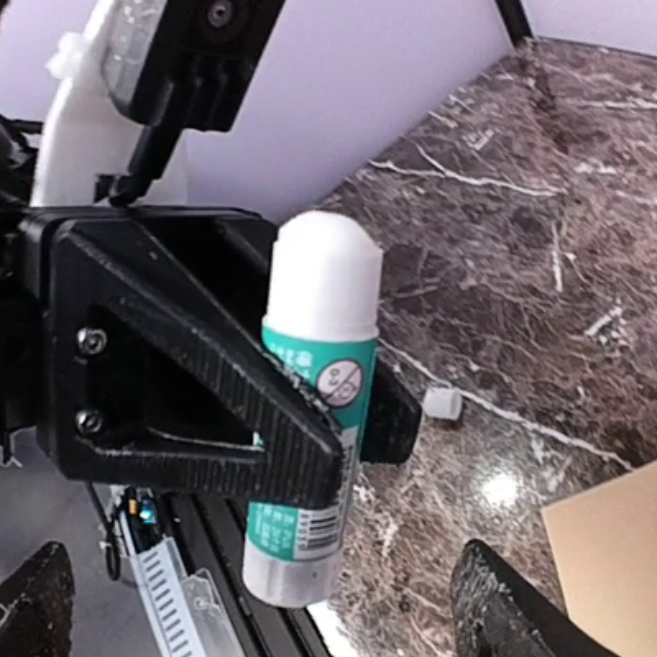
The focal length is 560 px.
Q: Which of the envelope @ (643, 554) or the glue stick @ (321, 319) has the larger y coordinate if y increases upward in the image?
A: the glue stick
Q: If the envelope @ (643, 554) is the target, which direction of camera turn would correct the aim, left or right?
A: right
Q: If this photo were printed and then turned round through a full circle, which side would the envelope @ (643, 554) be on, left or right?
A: right
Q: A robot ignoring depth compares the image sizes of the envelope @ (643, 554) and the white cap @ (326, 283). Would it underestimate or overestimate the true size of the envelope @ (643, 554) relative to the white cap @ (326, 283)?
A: underestimate
